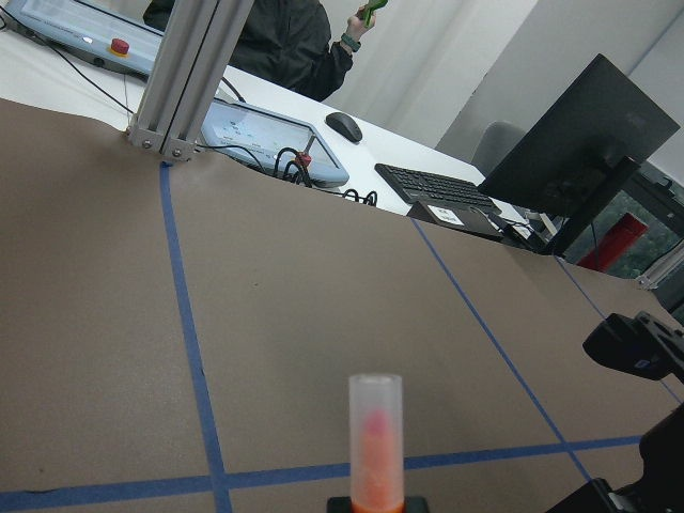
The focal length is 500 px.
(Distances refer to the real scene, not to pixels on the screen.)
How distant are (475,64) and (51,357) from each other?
7.635ft

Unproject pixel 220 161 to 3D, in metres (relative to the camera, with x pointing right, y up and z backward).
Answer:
(-0.148, 0.118, -0.606)

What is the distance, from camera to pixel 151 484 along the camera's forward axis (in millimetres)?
286

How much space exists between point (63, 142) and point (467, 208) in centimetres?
100.0

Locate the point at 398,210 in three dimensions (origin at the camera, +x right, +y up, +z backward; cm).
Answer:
(12.2, 10.6, -108.0)

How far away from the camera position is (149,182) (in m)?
0.504

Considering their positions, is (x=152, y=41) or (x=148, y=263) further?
(x=152, y=41)

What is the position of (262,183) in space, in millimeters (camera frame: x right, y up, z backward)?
(-100, 95, -624)

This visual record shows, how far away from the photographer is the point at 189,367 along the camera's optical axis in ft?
1.186

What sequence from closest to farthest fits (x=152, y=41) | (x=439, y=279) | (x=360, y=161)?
(x=439, y=279) → (x=152, y=41) → (x=360, y=161)

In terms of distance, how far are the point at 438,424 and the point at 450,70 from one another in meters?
2.250

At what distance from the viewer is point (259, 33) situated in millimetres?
1472

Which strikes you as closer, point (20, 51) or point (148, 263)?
point (148, 263)

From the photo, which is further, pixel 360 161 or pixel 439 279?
pixel 360 161

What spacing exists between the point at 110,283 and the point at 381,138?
1.143 meters

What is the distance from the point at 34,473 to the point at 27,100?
613 mm

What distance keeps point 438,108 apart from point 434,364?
2.126 metres

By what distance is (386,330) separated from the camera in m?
0.525

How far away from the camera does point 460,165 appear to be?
65.58 inches

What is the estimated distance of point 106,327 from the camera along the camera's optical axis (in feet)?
1.149

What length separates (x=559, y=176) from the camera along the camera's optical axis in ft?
3.528

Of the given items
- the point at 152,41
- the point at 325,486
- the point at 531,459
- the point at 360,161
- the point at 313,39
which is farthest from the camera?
the point at 313,39

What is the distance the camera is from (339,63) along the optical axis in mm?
1650
